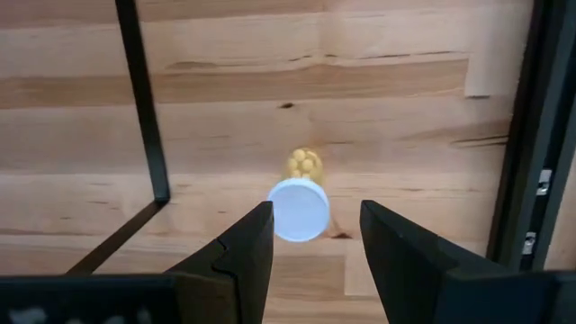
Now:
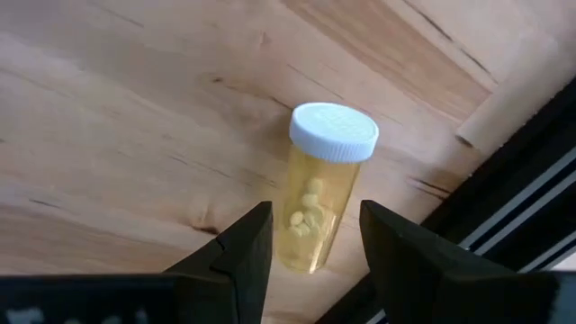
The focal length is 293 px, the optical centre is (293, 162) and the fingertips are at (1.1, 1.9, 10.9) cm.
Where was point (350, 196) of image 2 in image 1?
[415, 176]
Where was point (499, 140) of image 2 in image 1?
[510, 80]
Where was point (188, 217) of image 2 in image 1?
[325, 231]
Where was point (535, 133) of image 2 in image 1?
[531, 56]
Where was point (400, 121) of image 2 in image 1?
[415, 112]
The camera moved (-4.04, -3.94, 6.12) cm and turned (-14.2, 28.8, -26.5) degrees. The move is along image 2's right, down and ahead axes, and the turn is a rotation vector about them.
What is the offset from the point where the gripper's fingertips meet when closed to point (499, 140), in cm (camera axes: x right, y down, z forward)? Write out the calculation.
In image 1: (510, 80)
Lens distortion: small
With the camera's turn undone = (510, 80) rotated by (14.2, -28.8, 26.5) degrees = (368, 86)
Parallax in x = 368 − 499 = -131 px
Pixels from centre = 368 − 293 = 75 px
Depth = (focal length × move right − pixels from centre × move ahead) / parallax = (293 × (-4.04) − 75 × 6.12) / (-131) = (-1183.72 − 459) / (-131) = -1642.72 / (-131) = 12.5 cm
Right of the camera = (x − centre x) × depth / focal length = (499 − 293) × 12.5 / 293 = 8.8 cm
Down from the camera = (y − centre y) × depth / focal length = (140 − 162) × 12.5 / 293 = -0.9 cm
From the fingertips = (right, down, depth) − fingertips = (8.8, -0.9, 12.5) − (1.1, 1.9, 10.9) = (7.7, -2.8, 1.6) cm
Is that point where the fingertips would close? no
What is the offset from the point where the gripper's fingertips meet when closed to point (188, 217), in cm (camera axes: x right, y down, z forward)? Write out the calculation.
In image 1: (325, 231)
Lens distortion: small
With the camera's turn undone = (325, 231) rotated by (14.2, -28.8, 26.5) degrees = (157, 133)
Parallax in y = 133 − 217 = -84 px
Pixels from centre = 133 − 162 = -29 px
Depth = (focal length × move down − pixels from centre × move ahead) / parallax = (293 × (-3.94) − (-29) × 6.12) / (-84) = (-1154.42 − (-177.48)) / (-84) = -976.94 / (-84) = 11.6 cm
Right of the camera = (x − centre x) × depth / focal length = (188 − 293) × 11.6 / 293 = -4.2 cm
Down from the camera = (y − centre y) × depth / focal length = (217 − 162) × 11.6 / 293 = 2.2 cm
From the fingertips = (right, down, depth) − fingertips = (-4.2, 2.2, 11.6) − (1.1, 1.9, 10.9) = (-5.3, 0.3, 0.7) cm
Is that point where the fingertips would close? no
